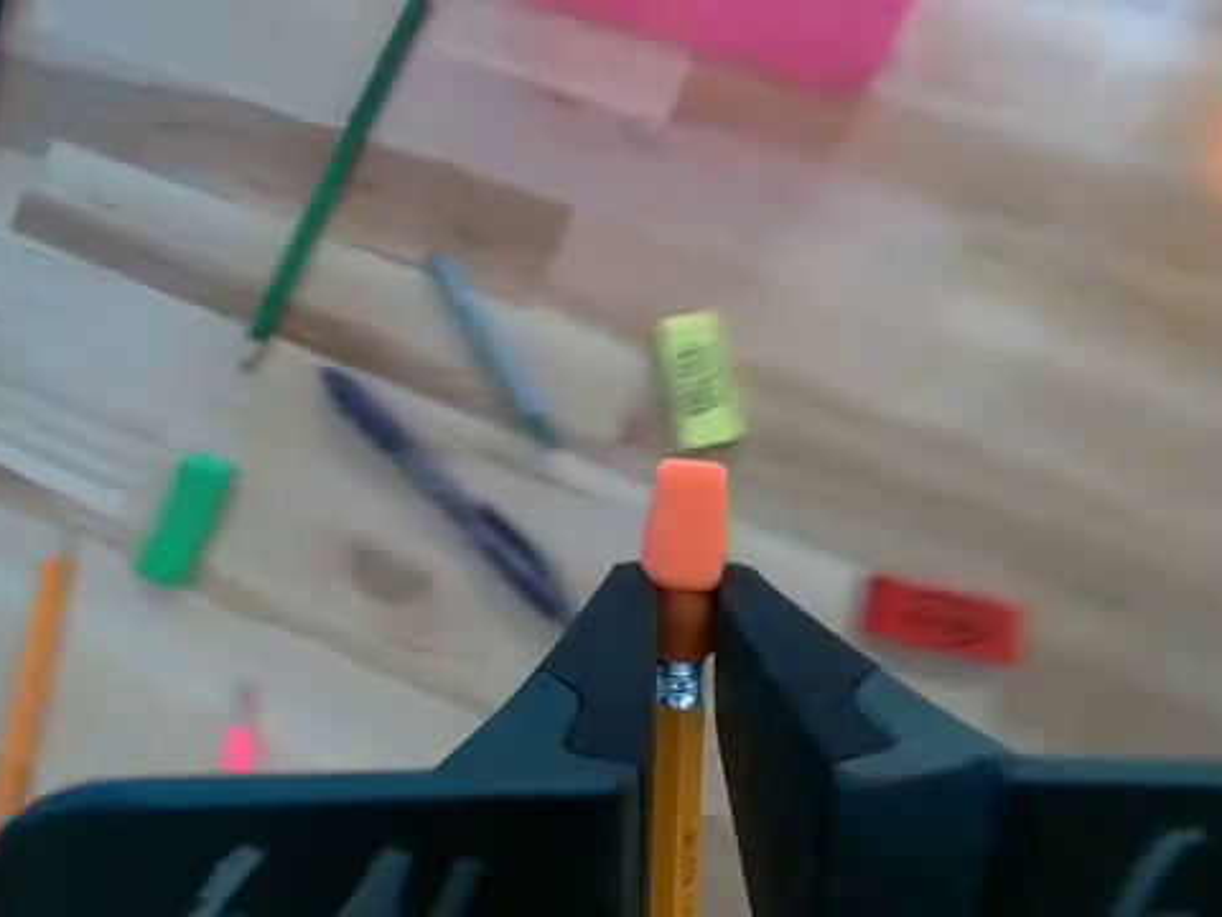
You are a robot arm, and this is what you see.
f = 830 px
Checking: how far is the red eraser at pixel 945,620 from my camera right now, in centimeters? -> About 26.3 centimeters.
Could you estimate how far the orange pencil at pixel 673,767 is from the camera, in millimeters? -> About 102 millimeters.
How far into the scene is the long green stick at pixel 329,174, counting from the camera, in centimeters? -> About 33.5 centimeters.
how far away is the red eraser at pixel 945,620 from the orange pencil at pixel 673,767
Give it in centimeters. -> About 19.0 centimeters.
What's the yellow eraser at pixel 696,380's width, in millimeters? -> About 22 millimeters.
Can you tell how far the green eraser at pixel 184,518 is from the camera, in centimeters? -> About 30.9 centimeters.
